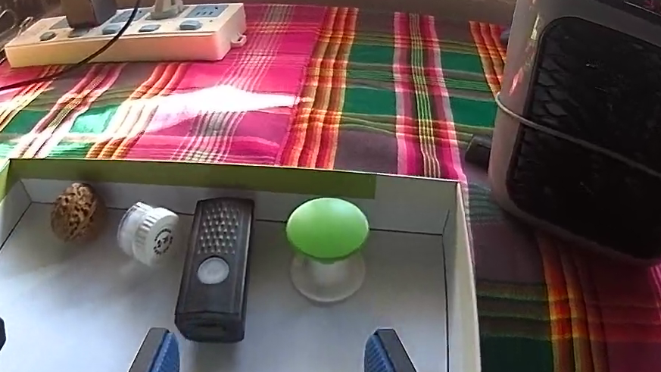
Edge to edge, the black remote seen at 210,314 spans 2.6 cm.
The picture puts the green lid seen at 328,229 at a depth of 18.2 cm.
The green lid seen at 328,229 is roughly 3.2 cm across.
